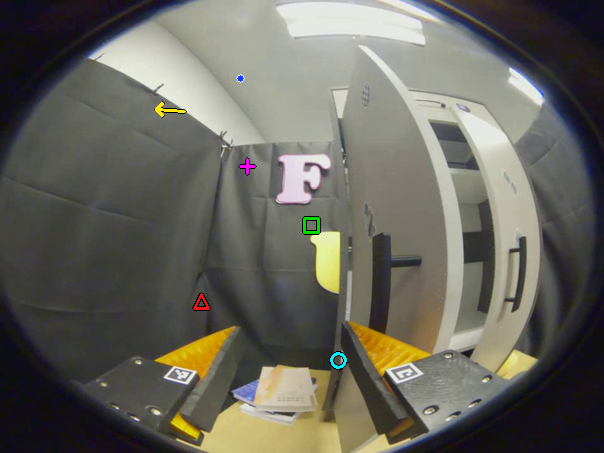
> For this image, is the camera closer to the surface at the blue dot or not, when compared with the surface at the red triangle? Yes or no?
No.
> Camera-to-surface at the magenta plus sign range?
It's 1113 millimetres away.
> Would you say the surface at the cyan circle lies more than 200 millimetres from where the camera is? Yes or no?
Yes.
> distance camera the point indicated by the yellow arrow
Around 621 millimetres.
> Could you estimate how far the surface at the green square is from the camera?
Estimated at 970 millimetres.
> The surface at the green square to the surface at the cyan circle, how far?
720 millimetres or so.
